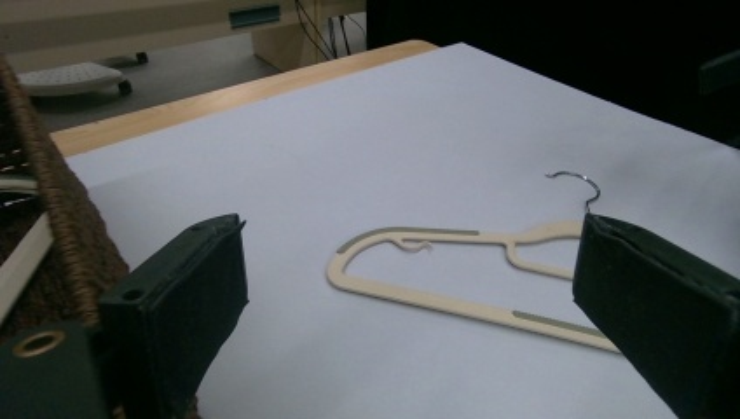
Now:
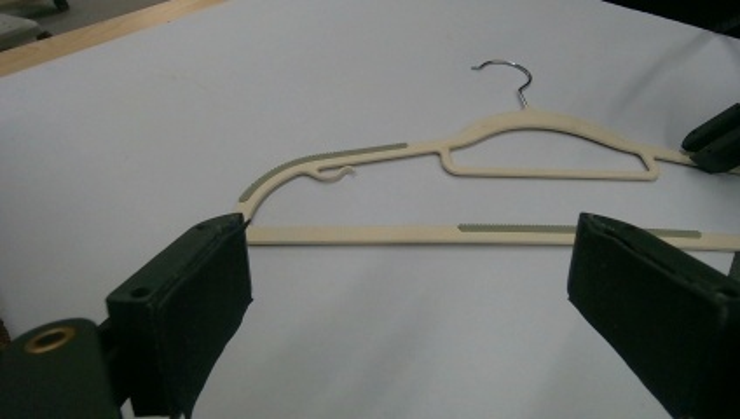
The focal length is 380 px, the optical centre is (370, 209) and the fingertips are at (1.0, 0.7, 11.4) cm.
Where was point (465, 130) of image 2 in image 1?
[531, 229]
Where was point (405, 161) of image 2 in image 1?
[475, 247]
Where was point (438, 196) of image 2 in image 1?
[500, 283]
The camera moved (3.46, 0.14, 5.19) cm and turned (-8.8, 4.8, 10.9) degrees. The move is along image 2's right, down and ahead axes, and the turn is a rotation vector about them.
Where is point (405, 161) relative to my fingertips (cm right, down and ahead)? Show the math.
In image 1: (475, 247)
Lens distortion: small
Corrected for the turn = (475, 247) rotated by (8.8, -4.8, -10.9) degrees = (441, 171)
Parallax in x = 441 - 405 = 36 px
Pixels from centre = 441 - 370 = 71 px
Depth = (focal length × move right - pixels from centre × move ahead) / parallax = (380 × 3.46 - 71 × 5.19) / 36 = (1314.8 - 368.49) / 36 = 946.31 / 36 = 26.3 cm
Right of the camera = (x - centre x) × depth / focal length = (405 - 370) × 26.3 / 380 = 2.4 cm
Down from the camera = (y - centre y) × depth / focal length = (161 - 209) × 26.3 / 380 = -3.3 cm
Offset = (right, down, depth) - fingertips = (2.4, -3.3, 26.3) - (1.0, 0.7, 11.4) = (1.4, -4.0, 14.9) cm
Between the fingers? no
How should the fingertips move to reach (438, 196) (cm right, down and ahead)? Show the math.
In image 1: (500, 283)
Lens distortion: small
Corrected for the turn = (500, 283) rotated by (8.8, -4.8, -10.9) degrees = (470, 201)
Parallax in x = 470 - 438 = 32 px
Pixels from centre = 470 - 370 = 100 px
Depth = (focal length × move right - pixels from centre × move ahead) / parallax = (380 × 3.46 - 100 × 5.19) / 32 = (1314.8 - 519) / 32 = 795.8 / 32 = 24.9 cm
Right of the camera = (x - centre x) × depth / focal length = (438 - 370) × 24.9 / 380 = 4.5 cm
Down from the camera = (y - centre y) × depth / focal length = (196 - 209) × 24.9 / 380 = -0.9 cm
Offset = (right, down, depth) - fingertips = (4.5, -0.9, 24.9) - (1.0, 0.7, 11.4) = (3.5, -1.6, 13.5) cm
Between the fingers? no
